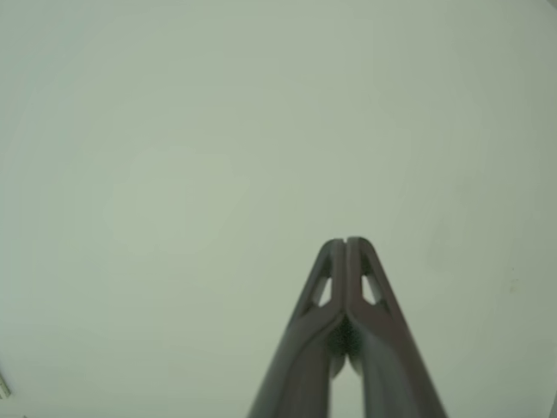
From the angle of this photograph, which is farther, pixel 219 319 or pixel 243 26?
pixel 219 319

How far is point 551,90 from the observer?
0.520 metres

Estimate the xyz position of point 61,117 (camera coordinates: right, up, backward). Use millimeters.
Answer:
(-287, 122, -605)

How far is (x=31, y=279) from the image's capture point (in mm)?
732

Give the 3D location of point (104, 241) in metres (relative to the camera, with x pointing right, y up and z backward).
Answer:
(-0.263, -0.050, -0.686)

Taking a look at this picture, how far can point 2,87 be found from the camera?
59.7cm

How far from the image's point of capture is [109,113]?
596 mm

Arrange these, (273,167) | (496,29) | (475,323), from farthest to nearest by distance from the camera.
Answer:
(475,323)
(273,167)
(496,29)

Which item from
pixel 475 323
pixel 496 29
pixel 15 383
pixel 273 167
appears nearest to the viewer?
pixel 496 29

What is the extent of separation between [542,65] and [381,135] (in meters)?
0.224

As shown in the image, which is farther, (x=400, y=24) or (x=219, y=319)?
(x=219, y=319)

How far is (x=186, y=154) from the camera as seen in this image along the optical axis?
1.998 feet

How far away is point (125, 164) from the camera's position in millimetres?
626

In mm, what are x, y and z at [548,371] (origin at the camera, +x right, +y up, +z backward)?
(502, -304, -725)

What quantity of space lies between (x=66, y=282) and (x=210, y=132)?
0.361 m

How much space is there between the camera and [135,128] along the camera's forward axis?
1.971ft

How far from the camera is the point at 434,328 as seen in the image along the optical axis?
0.707 m

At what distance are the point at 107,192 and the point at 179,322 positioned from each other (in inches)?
9.78

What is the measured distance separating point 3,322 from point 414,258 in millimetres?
706

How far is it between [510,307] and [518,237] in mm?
136

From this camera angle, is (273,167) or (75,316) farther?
(75,316)

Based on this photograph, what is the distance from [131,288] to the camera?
721 millimetres

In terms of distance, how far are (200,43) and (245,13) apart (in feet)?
0.221
